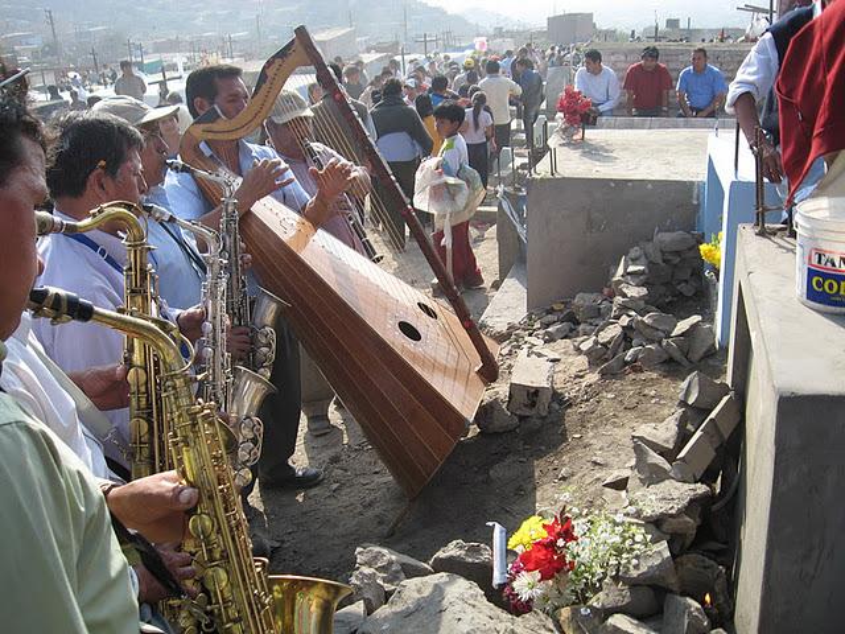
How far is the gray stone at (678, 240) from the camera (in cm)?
600.0
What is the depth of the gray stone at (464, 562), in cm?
313.3
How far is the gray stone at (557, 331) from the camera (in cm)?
607.2
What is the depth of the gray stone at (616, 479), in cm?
354.9
